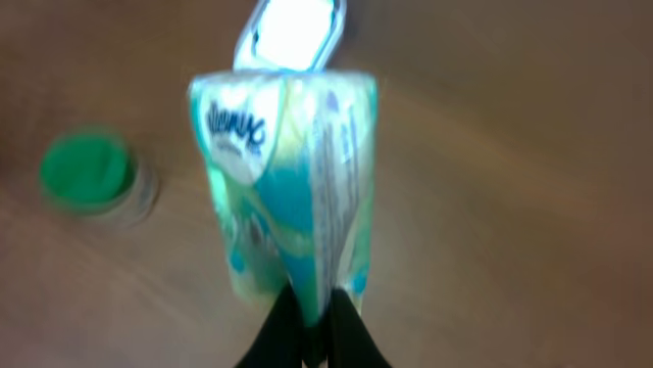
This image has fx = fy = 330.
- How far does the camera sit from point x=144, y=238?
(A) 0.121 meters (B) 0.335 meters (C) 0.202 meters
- (B)
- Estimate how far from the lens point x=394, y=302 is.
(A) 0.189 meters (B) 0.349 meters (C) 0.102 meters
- (B)
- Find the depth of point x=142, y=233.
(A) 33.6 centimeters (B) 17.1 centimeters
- (A)
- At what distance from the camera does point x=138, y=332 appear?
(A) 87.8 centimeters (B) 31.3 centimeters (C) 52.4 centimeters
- (B)
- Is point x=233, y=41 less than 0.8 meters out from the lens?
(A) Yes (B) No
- (A)
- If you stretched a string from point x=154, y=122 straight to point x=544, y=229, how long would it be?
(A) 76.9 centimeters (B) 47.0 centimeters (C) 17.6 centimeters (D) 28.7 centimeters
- (B)
